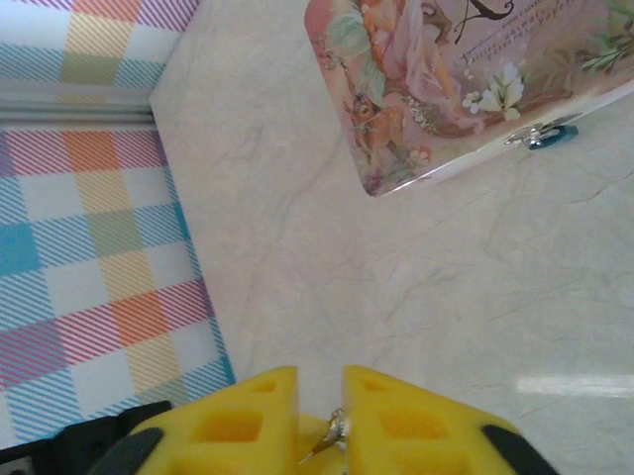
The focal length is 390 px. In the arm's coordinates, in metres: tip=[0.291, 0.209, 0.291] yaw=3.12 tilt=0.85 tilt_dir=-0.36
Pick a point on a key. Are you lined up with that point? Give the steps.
Key: at (336, 433)
Spot straight below the gripper: (600, 229)
Offset right in the image: about 0.001 m
Offset up in the image: about -0.015 m
Image right, in the arm's axes = (cos(yaw), sin(yaw)) = (cos(3.12), sin(3.12)) = (-1.000, 0.022)
Image up, in the arm's axes = (-sin(yaw), cos(yaw)) = (-0.022, -1.000)
Move = offset right * image right + offset up * image up = 0.001 * (-1.000, 0.022) + (-0.015) * (-0.022, -1.000) = (-0.001, 0.015) m
Goal = tip + move = (0.291, 0.209) + (-0.001, 0.015) = (0.290, 0.224) m
Length of the move = sqrt((-0.001)^2 + 0.015^2) = 0.015 m
Lined up (within 0.02 m)? 0.015 < 0.02, so yes
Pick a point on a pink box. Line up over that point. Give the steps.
Pink box: at (446, 80)
Spot straight below the gripper: (600, 229)
Offset right in the image: about -0.078 m
Offset up in the image: about 0.101 m
Image right, in the arm's axes = (cos(yaw), sin(yaw)) = (cos(3.12), sin(3.12)) = (-1.000, 0.022)
Image up, in the arm's axes = (-sin(yaw), cos(yaw)) = (-0.022, -1.000)
Move = offset right * image right + offset up * image up = -0.078 * (-1.000, 0.022) + 0.101 * (-0.022, -1.000) = (0.076, -0.103) m
Goal = tip + move = (0.291, 0.209) + (0.076, -0.103) = (0.367, 0.106) m
Length of the move = sqrt(0.076^2 + (-0.103)^2) = 0.128 m
Lined up already (within 0.02 m)? 0.128 >= 0.02, so no
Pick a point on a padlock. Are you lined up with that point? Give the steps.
Padlock: at (552, 135)
Spot straight below the gripper: (600, 229)
Offset right in the image: about -0.023 m
Offset up in the image: about 0.066 m
Image right, in the arm's axes = (cos(yaw), sin(yaw)) = (cos(3.12), sin(3.12)) = (-1.000, 0.022)
Image up, in the arm's axes = (-sin(yaw), cos(yaw)) = (-0.022, -1.000)
Move = offset right * image right + offset up * image up = -0.023 * (-1.000, 0.022) + 0.066 * (-0.022, -1.000) = (0.022, -0.067) m
Goal = tip + move = (0.291, 0.209) + (0.022, -0.067) = (0.313, 0.142) m
Length of the move = sqrt(0.022^2 + (-0.067)^2) = 0.071 m
Lined up (within 0.02 m)? 0.071 >= 0.02, so no
